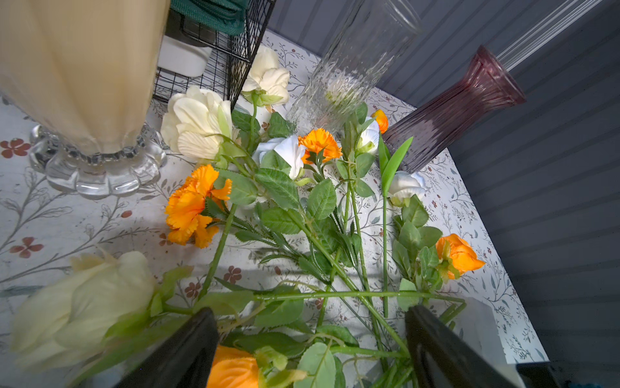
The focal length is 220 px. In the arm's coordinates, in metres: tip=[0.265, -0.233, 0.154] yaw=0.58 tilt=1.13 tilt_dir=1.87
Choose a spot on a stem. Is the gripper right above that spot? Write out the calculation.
Stem: pixel (233, 208)
Spot straight below the gripper: (234, 332)
Offset right in the image ≈ -0.025 m
Offset up in the image ≈ 0.097 m
Image right, in the arm's axes = (cos(yaw), sin(yaw)) = (cos(0.58), sin(0.58)) = (0.836, 0.548)
Image up, in the arm's axes = (-sin(yaw), cos(yaw)) = (-0.548, 0.836)
Move = offset right · image right + offset up · image up = -0.025 · (0.836, 0.548) + 0.097 · (-0.548, 0.836) = (-0.074, 0.067) m
Target = tip + move = (0.265, -0.233) + (-0.074, 0.067) = (0.191, -0.166) m
Distance to move = √((-0.074)² + 0.067²) = 0.100 m
Lined up (within 0.02 m)? 0.100 ≥ 0.02, so no
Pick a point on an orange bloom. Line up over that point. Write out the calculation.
Orange bloom: pixel (186, 221)
Spot straight below the gripper: (234, 332)
Offset right in the image ≈ -0.061 m
Offset up in the image ≈ 0.072 m
Image right, in the arm's axes = (cos(yaw), sin(yaw)) = (cos(0.58), sin(0.58)) = (0.836, 0.548)
Image up, in the arm's axes = (-sin(yaw), cos(yaw)) = (-0.548, 0.836)
Move = offset right · image right + offset up · image up = -0.061 · (0.836, 0.548) + 0.072 · (-0.548, 0.836) = (-0.090, 0.027) m
Target = tip + move = (0.265, -0.233) + (-0.090, 0.027) = (0.175, -0.206) m
Distance to move = √((-0.090)² + 0.027²) = 0.094 m
Already lined up (within 0.02 m)? 0.094 ≥ 0.02, so no
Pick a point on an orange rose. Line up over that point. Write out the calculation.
Orange rose: pixel (466, 262)
Spot straight below the gripper: (234, 332)
Offset right in the image ≈ 0.330 m
Offset up in the image ≈ 0.093 m
Image right, in the arm's axes = (cos(yaw), sin(yaw)) = (cos(0.58), sin(0.58)) = (0.836, 0.548)
Image up, in the arm's axes = (-sin(yaw), cos(yaw)) = (-0.548, 0.836)
Move = offset right · image right + offset up · image up = 0.330 · (0.836, 0.548) + 0.093 · (-0.548, 0.836) = (0.225, 0.259) m
Target = tip + move = (0.265, -0.233) + (0.225, 0.259) = (0.490, 0.026) m
Distance to move = √(0.225² + 0.259²) = 0.343 m
Already lined up (within 0.02 m)? 0.343 ≥ 0.02, so no
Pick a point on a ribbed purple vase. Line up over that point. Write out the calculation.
Ribbed purple vase: pixel (487, 89)
Spot straight below the gripper: (234, 332)
Offset right in the image ≈ 0.243 m
Offset up in the image ≈ 0.263 m
Image right, in the arm's axes = (cos(yaw), sin(yaw)) = (cos(0.58), sin(0.58)) = (0.836, 0.548)
Image up, in the arm's axes = (-sin(yaw), cos(yaw)) = (-0.548, 0.836)
Move = offset right · image right + offset up · image up = 0.243 · (0.836, 0.548) + 0.263 · (-0.548, 0.836) = (0.059, 0.353) m
Target = tip + move = (0.265, -0.233) + (0.059, 0.353) = (0.324, 0.120) m
Distance to move = √(0.059² + 0.353²) = 0.358 m
Already lined up (within 0.02 m)? 0.358 ≥ 0.02, so no
